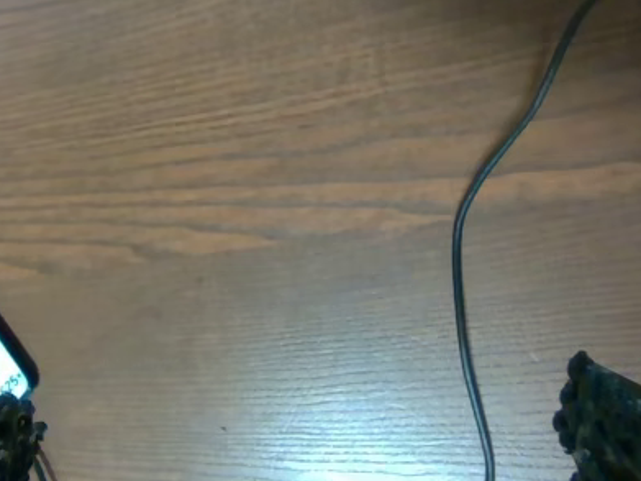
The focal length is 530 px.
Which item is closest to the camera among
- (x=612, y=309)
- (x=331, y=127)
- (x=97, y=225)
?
(x=612, y=309)

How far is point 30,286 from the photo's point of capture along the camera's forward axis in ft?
1.207

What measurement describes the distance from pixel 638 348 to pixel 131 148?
1.049 feet

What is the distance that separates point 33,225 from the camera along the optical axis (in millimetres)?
368

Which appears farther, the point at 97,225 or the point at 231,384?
the point at 97,225

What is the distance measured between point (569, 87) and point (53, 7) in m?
0.348

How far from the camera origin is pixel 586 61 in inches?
11.51

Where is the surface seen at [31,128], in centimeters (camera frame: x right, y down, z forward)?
(-21.2, -8.2, 37.1)

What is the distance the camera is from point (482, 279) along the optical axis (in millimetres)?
302

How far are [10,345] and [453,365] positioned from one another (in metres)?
0.304

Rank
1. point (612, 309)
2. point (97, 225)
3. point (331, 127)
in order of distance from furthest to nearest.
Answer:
point (97, 225), point (331, 127), point (612, 309)

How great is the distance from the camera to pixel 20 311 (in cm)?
36.9

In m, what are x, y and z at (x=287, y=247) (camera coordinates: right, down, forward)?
(-0.021, 0.004, 0.326)

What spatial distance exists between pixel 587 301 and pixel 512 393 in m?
0.063

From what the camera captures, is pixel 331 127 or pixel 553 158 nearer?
pixel 553 158

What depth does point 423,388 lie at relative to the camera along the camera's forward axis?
307 millimetres

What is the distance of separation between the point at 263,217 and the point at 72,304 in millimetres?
152

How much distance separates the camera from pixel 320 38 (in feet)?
1.066

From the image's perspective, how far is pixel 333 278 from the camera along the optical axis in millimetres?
320

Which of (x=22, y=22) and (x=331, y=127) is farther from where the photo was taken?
(x=22, y=22)

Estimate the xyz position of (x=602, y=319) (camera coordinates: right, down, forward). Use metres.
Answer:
(0.145, 0.041, 0.289)

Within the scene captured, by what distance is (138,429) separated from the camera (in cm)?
34.6

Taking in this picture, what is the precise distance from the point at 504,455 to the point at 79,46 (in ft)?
1.236
